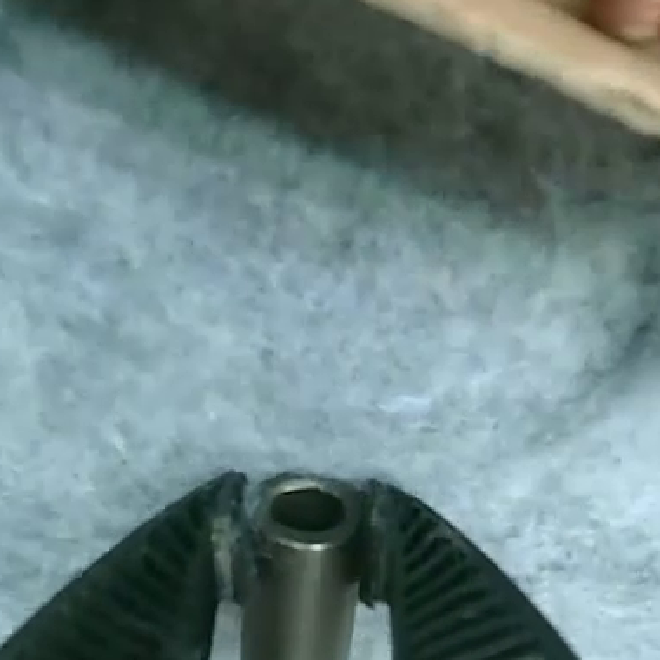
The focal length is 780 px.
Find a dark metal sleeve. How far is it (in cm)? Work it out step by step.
Pixel: (301, 598)
Edge pixels: (250, 587), (357, 599)
Span in pixels = √((357 − 250)² + (599 − 587)²) = 108 px
Actual span ≈ 1.6 cm
Depth = focal length × actual span ÷ span in pixels = 780 × 1.6 ÷ 108 = 11.6 cm
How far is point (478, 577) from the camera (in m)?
0.098
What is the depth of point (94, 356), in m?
0.110
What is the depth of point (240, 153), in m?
0.095
